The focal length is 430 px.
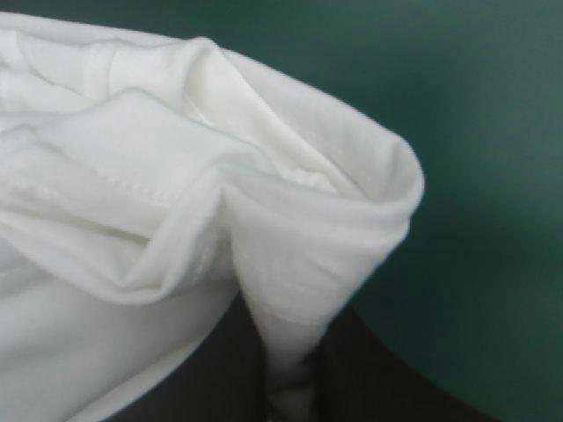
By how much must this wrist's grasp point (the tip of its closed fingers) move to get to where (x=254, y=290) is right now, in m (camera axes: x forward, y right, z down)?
(-0.025, -0.007, -0.010)

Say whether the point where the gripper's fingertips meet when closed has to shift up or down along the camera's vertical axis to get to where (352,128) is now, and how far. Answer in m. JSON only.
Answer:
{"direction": "up", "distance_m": 0.048}

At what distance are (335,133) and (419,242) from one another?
3.8 centimetres

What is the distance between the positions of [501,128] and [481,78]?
0.01 meters

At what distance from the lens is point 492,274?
118 mm

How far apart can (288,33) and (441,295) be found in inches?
3.29

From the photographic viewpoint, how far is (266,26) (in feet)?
0.38

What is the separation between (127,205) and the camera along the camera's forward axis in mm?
123

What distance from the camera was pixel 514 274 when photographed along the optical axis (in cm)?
11.7

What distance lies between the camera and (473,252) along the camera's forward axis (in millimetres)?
118

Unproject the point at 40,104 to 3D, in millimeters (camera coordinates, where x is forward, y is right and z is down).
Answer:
(138, -76, -27)

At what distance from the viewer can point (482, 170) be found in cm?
11.1

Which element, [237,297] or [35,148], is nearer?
[237,297]

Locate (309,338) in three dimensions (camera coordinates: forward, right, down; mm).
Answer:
(92, 6, 31)

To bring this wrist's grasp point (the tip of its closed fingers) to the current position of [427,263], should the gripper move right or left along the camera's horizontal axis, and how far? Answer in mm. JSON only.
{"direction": "right", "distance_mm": 40}

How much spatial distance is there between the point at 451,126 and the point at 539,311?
0.182 feet

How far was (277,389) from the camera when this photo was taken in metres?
0.10

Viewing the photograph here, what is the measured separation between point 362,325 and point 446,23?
74mm

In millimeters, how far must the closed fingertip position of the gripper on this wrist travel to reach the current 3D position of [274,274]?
31

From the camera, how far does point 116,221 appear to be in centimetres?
12.5

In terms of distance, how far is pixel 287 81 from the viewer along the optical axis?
11.6cm

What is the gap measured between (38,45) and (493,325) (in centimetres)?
15.9

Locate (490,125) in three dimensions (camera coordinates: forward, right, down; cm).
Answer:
(10.8, 5.2, -1.6)
